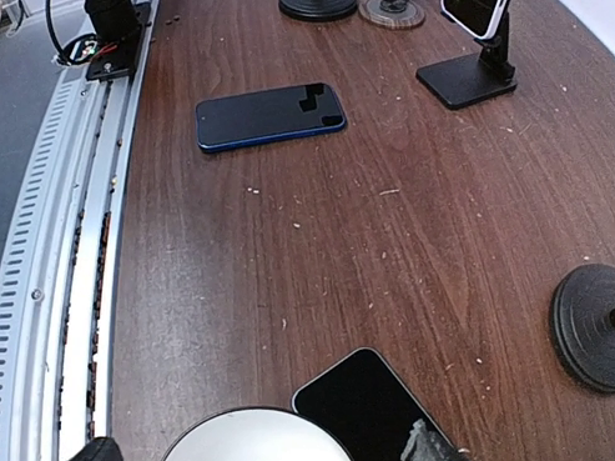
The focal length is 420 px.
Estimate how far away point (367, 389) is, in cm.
26.9
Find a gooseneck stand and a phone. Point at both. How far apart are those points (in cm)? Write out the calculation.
Gooseneck stand: at (599, 319), depth ≈ 25.4 cm
Phone: at (300, 111), depth ≈ 41.6 cm
Offset across the image ≈ 29.6 cm
Depth offset = 41.6 - 25.4 = 16.2 cm
Total distance = sqrt(offset across the image^2 + depth offset^2) = sqrt(29.6^2 + 16.2^2) = 33.7 cm
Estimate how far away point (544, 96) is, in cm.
41.0
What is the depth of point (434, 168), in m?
0.369
